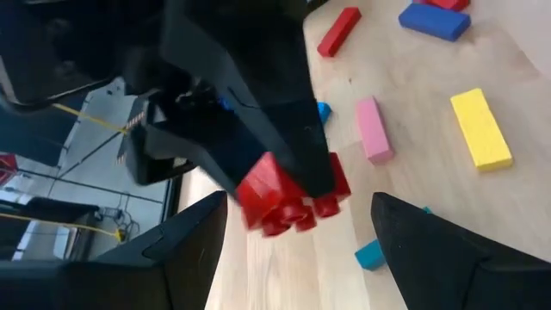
The arm nudges the pink brick near (380, 153) directly toward the yellow brick near (486, 143). In which image direction does the pink brick near (380, 153) move, right or left?
Answer: Right
Would turning the camera right swing it toward or away from the pink brick near (380, 153)?
Answer: Toward
To get the yellow brick near (486, 143) centred in the shot as soon as possible, should the camera turn left or right?
Answer: Right
Reading the photo row by row from the bottom, which of the red block near (350, 15) or the pink brick near (380, 153) would you reach first?
Answer: The pink brick
A helper must lay a rope straight from the camera to one object. Which requires the longest rope, the yellow brick near (486, 143) or the red block near (350, 15)?
Answer: The red block
